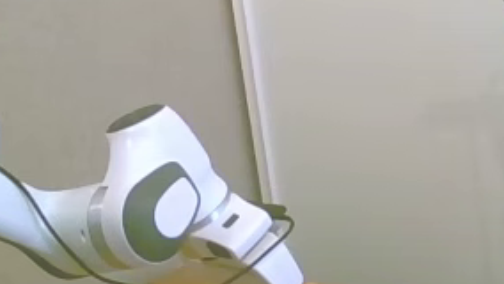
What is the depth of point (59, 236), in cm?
73.0
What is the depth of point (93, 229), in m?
0.704
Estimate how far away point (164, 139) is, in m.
0.745
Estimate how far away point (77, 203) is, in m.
0.728
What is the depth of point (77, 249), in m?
0.723
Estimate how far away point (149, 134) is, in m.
0.737
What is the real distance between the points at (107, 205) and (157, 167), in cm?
6.3
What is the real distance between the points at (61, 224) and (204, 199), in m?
0.153
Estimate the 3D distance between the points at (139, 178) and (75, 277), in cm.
15.1
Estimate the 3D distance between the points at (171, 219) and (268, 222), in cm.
12.5
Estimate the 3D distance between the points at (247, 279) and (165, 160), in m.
0.181
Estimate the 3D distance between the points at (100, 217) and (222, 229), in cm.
14.2
